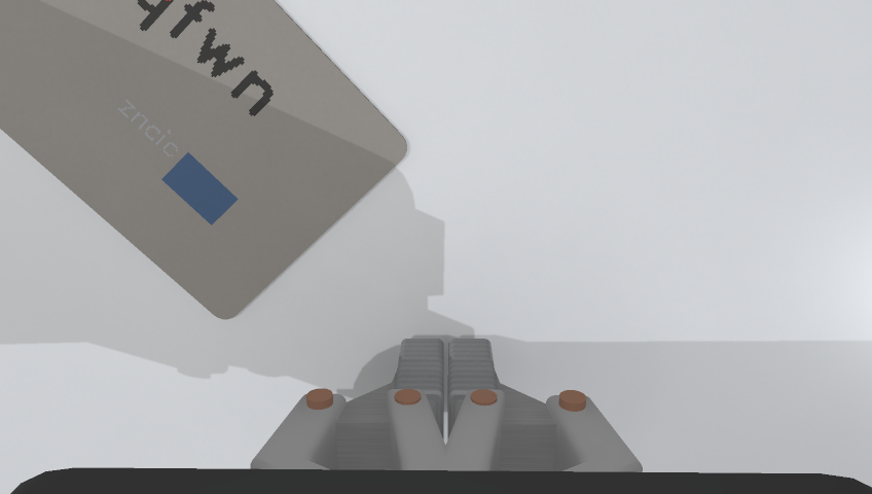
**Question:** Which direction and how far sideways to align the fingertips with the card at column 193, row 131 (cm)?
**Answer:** Left by 4.8 centimeters.

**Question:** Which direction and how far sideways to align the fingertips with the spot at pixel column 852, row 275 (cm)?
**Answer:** Right by 8.4 centimeters.

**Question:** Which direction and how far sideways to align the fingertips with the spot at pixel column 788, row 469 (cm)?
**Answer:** Right by 7.9 centimeters.

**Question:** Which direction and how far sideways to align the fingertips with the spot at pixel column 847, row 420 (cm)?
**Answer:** Right by 9.0 centimeters.

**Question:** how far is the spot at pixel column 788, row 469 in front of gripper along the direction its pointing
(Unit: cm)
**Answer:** 0.5 centimeters.

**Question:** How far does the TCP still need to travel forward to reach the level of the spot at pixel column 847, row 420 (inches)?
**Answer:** 0.2 inches.

